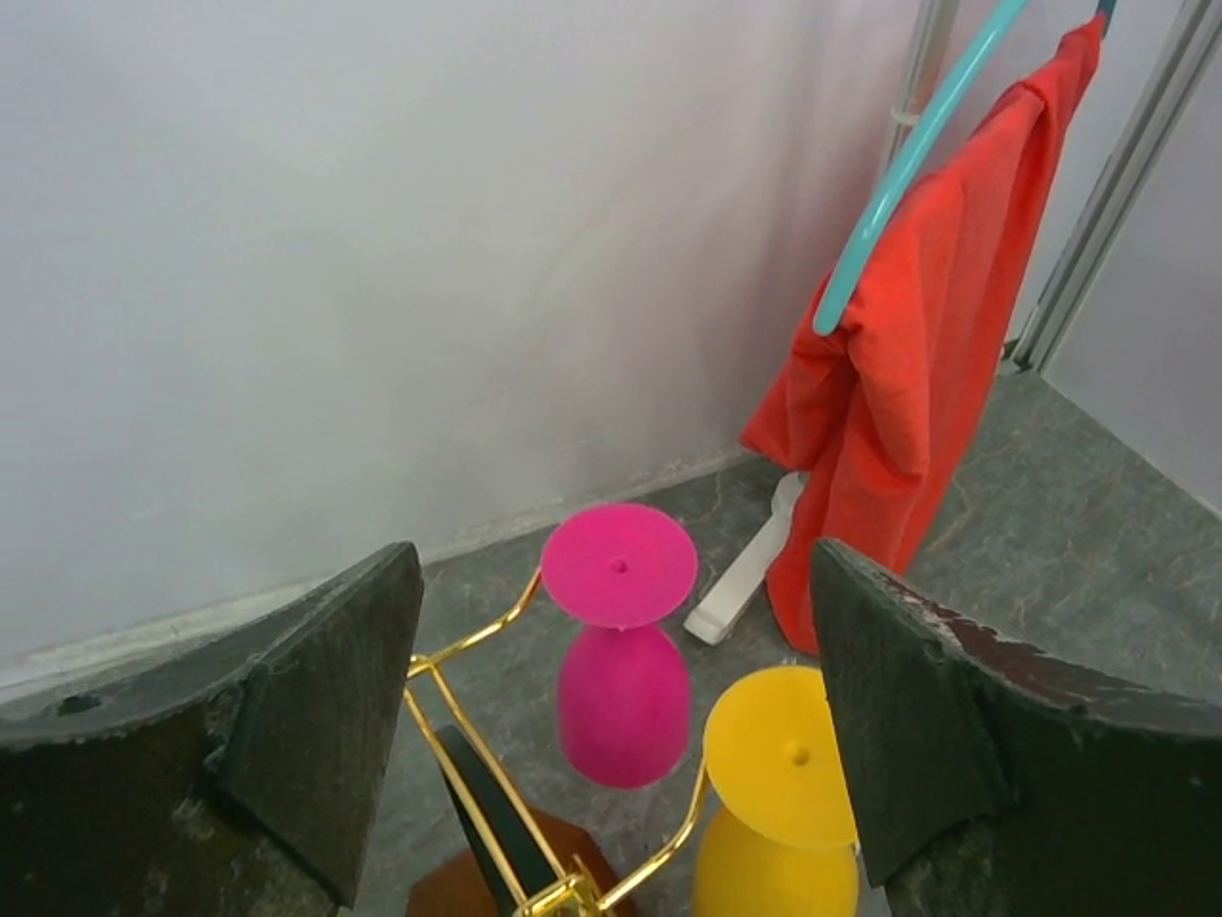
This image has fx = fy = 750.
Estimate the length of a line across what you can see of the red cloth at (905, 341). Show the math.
Physical size ≈ 41.2 cm
Edge pixels: (774, 604), (1041, 70)
Size in the image = √((1041 - 774)² + (604 - 70)²) = 597 px
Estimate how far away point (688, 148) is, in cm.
50.4
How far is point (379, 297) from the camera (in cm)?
48.8
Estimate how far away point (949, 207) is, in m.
0.372
